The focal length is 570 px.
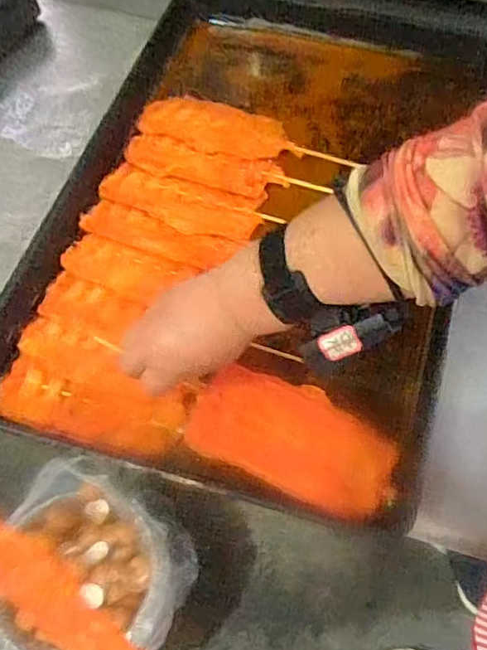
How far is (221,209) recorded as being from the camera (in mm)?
615

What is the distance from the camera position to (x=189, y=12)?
76.0 centimetres

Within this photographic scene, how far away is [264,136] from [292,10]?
0.626ft

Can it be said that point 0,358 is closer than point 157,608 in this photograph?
Yes

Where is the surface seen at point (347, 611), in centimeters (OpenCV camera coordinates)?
(20.9, 57.5, 109.9)

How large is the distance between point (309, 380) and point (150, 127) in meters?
0.35

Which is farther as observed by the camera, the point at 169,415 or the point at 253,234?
the point at 253,234

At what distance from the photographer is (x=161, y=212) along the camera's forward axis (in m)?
0.61

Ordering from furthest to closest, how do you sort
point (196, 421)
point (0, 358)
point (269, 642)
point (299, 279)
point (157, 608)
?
point (269, 642) → point (157, 608) → point (0, 358) → point (196, 421) → point (299, 279)

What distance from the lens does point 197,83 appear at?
2.338 ft

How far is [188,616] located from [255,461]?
0.78 m

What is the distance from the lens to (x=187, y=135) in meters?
0.67

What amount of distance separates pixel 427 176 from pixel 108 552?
2.732 ft

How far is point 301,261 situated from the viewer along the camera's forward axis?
36.3 cm

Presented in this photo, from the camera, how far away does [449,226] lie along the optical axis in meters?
0.30

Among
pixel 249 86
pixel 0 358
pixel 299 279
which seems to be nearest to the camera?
pixel 299 279

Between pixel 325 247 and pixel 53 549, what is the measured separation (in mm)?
799

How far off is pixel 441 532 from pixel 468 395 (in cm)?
12.5

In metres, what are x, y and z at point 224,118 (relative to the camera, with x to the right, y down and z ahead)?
(-0.020, -0.238, 0.685)

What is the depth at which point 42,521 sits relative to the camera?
959mm

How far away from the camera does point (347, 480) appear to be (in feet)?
1.53

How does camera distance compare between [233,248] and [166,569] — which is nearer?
[233,248]

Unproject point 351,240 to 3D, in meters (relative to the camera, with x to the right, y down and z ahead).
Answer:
(0.065, -0.050, 0.342)
